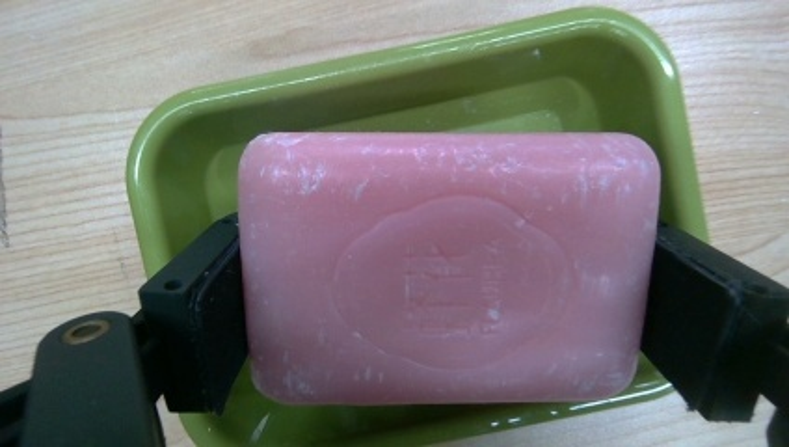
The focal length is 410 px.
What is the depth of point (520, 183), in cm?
6.8
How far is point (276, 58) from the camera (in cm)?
12.8
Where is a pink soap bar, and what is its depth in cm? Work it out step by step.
Position in the image: (447, 250)
Edges: (244, 269), (648, 269)
Size in pixels = 648 − 244 = 404 px
Physical size ≈ 7.4 cm
Distance from the camera = focal length × physical size / size in pixels = 410 × 7.4 / 404 = 7.5 cm
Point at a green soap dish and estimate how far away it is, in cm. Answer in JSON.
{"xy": [570, 69], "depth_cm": 10.3}
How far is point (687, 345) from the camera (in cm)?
6.8
